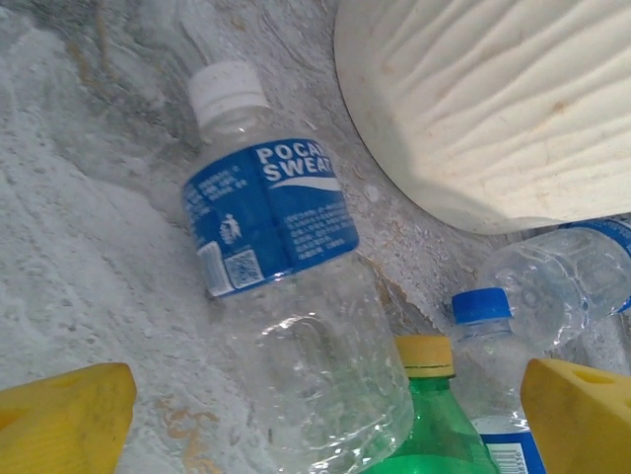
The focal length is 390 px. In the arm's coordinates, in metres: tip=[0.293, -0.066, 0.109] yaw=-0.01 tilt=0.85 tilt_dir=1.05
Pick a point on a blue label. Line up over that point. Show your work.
Blue label: pixel (266, 209)
Where the gripper would land: (258, 372)
Gap right in the picture ≈ -0.005 m (measured parallel to the ground, though from here the point appears right of the landing spot)
Gap up in the picture ≈ 0.053 m
Picture right, in the arm's axes = (cos(yaw), sin(yaw)) = (cos(-0.01), sin(-0.01)) = (1.000, -0.010)
Picture up, in the arm's axes = (-sin(yaw), cos(yaw)) = (0.010, 1.000)
Move = gap right × picture right + gap up × picture up = -0.005 × (1.000, -0.010) + 0.053 × (0.010, 1.000) = (-0.004, 0.053) m
Target = tip + move = (0.293, -0.066) + (-0.004, 0.053) = (0.289, -0.013) m
Length of the move = √((-0.004)² + 0.053²) = 0.053 m
Already lined up (within 0.02 m)? 0.053 ≥ 0.02, so no
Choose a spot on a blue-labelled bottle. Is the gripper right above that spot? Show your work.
Blue-labelled bottle: pixel (310, 338)
Where the gripper would land: (258, 372)
Gap right in the picture ≈ 0.015 m
Gap up in the picture ≈ 0.011 m
Picture right, in the arm's axes = (cos(yaw), sin(yaw)) = (cos(-0.01), sin(-0.01)) = (1.000, -0.010)
Picture up, in the arm's axes = (-sin(yaw), cos(yaw)) = (0.010, 1.000)
Move = gap right × picture right + gap up × picture up = 0.015 × (1.000, -0.010) + 0.011 × (0.010, 1.000) = (0.015, 0.011) m
Target = tip + move = (0.293, -0.066) + (0.015, 0.011) = (0.308, -0.055) m
Length of the move = √(0.015² + 0.011²) = 0.019 m
Lined up (within 0.02 m)? 0.019 < 0.02, so yes
